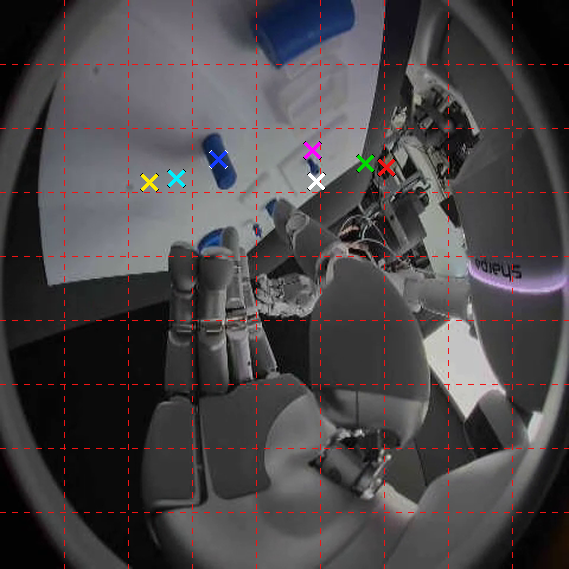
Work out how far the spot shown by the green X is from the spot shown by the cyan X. 15.9 inches
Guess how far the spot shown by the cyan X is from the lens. 4.4 inches
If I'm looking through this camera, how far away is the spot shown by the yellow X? 3.7 inches
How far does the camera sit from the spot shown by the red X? 44.7 inches
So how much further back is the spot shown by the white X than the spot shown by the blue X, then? 7.0 inches
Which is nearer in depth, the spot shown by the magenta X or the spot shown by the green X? the spot shown by the magenta X
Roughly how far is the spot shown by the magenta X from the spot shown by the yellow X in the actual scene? 7.7 inches
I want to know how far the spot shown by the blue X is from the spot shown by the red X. 65.7 inches
